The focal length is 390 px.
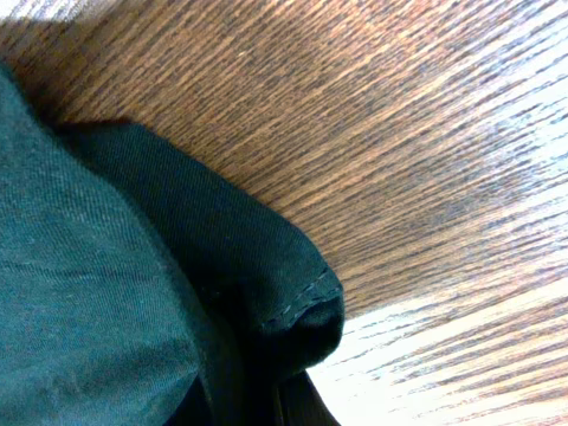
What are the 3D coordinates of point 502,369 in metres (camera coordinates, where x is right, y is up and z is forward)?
(0.049, -0.035, 0.091)

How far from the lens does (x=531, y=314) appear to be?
0.274ft

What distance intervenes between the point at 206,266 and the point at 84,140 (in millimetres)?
38

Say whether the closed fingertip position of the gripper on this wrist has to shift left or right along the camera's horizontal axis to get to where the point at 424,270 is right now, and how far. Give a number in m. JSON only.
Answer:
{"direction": "right", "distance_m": 0.038}

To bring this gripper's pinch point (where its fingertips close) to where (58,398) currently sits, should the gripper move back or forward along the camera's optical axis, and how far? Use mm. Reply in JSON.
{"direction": "forward", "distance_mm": 21}

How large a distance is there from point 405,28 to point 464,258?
1.77 inches

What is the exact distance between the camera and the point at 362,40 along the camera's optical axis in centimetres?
6.4

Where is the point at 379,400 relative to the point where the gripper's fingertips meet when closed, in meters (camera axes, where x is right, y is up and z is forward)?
(0.033, -0.013, 0.006)

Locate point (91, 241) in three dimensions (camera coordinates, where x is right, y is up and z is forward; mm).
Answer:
(-44, -7, 85)

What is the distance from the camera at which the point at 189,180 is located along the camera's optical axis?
0.257 ft

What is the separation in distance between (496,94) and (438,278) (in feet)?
0.12

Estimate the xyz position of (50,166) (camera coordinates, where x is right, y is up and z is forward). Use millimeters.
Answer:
(-50, 10, 77)

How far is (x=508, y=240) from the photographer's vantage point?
7.7 centimetres

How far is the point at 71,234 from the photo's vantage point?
0.08 m

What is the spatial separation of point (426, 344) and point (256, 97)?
0.218 feet

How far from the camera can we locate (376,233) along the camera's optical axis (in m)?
0.08

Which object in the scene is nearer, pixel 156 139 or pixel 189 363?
pixel 156 139

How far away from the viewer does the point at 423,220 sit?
0.252 ft

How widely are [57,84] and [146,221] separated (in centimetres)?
3.3

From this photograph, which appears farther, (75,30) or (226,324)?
(226,324)

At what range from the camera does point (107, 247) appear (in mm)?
85

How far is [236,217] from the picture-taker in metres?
0.08

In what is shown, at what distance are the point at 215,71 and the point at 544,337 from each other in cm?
8.6

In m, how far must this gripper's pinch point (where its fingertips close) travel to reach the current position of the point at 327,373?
0.02
